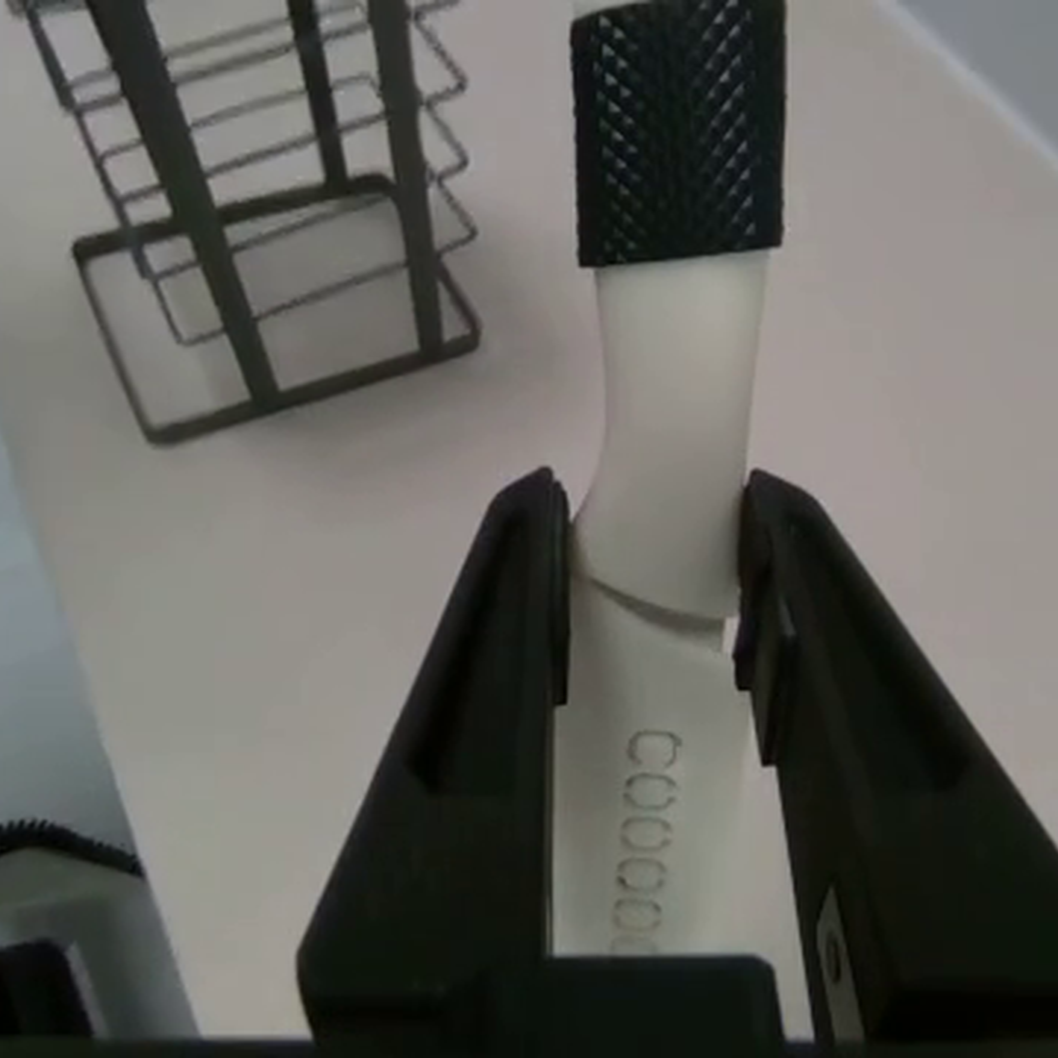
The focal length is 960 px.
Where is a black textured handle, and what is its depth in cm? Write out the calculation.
Location: (680, 60)
Edge pixels: (577, 133), (783, 133)
Size in the image = 783 - 577 = 206 px
Physical size: about 2.2 cm
Depth = focal length * physical size / size in the image = 960 * 2.2 / 206 = 10.3 cm
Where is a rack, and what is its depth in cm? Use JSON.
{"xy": [210, 104], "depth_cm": 48.2}
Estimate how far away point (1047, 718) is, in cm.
36.1
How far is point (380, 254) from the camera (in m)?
0.439
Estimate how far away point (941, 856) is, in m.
0.072
